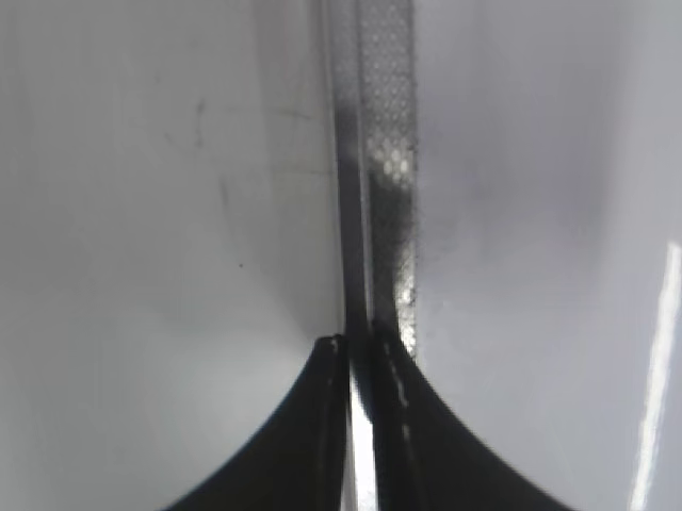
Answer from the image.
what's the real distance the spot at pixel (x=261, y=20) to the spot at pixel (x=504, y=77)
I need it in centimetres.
4.7 centimetres
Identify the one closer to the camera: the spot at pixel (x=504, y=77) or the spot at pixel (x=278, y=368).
the spot at pixel (x=504, y=77)
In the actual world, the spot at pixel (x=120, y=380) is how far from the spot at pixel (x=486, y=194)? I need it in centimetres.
9.3 centimetres
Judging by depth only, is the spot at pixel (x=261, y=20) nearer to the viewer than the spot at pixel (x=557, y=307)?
yes
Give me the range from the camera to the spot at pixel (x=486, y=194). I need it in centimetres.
11.1 centimetres
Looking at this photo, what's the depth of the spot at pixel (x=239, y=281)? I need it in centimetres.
11.5 centimetres
